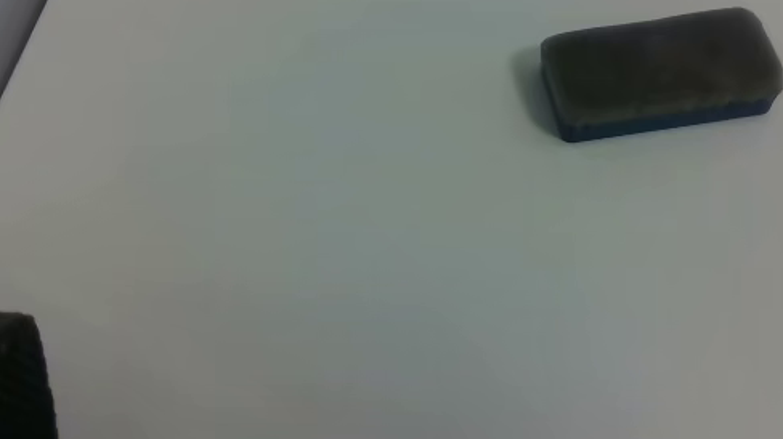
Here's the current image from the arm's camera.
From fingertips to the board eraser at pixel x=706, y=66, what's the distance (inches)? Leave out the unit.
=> 15.4
